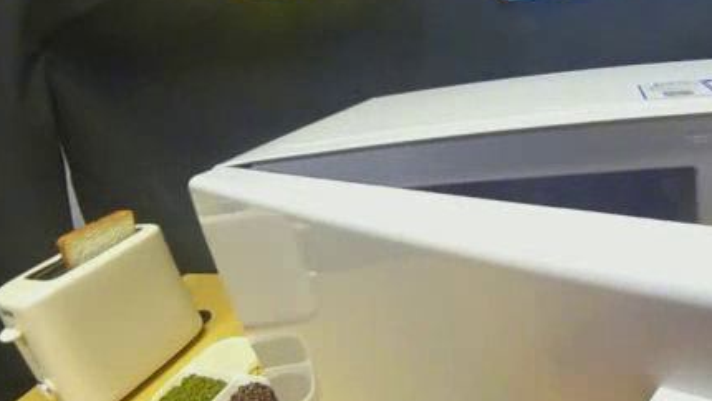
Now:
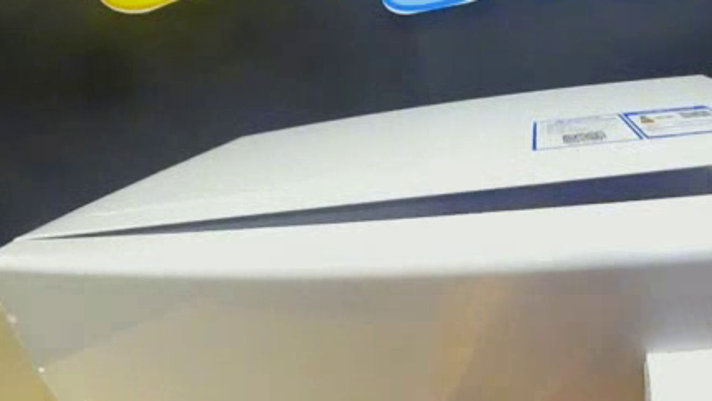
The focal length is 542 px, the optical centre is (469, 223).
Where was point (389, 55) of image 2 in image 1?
[498, 34]
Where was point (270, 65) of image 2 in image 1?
[390, 41]
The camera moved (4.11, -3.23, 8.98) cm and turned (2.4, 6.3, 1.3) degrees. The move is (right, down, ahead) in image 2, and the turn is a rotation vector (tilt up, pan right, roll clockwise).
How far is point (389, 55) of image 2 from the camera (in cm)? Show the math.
In image 1: (498, 34)
Lens distortion: too large to triangulate
Estimated depth ≈ 50.4 cm
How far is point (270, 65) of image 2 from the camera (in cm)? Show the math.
In image 1: (390, 41)
Lens distortion: too large to triangulate
Estimated depth ≈ 52.1 cm
